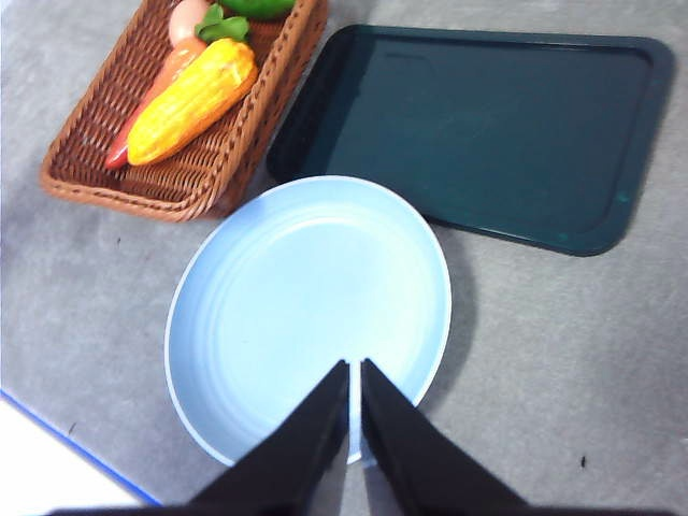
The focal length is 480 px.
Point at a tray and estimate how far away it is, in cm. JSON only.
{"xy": [514, 137], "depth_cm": 33.0}
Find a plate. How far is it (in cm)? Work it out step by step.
Pixel: (326, 271)
Edge pixels: (164, 355), (445, 262)
Size in the image = √((445 - 164)² + (355 - 262)²) = 296 px
Real size ≈ 19.3 cm
Distance from the camera = focal length · real size / size in the image = 480 · 19.3 / 296 = 31.3 cm
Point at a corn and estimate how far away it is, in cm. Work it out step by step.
Pixel: (216, 81)
Edge pixels: (131, 163), (250, 48)
Size in the image = √((250 - 131)² + (163 - 48)²) = 165 px
Real size ≈ 13.9 cm
Distance from the camera = focal length · real size / size in the image = 480 · 13.9 / 165 = 40.4 cm
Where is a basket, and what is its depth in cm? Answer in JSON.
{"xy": [185, 176], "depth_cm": 42.0}
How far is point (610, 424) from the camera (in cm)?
24.8
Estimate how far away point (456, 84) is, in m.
0.37
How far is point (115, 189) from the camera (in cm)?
43.8
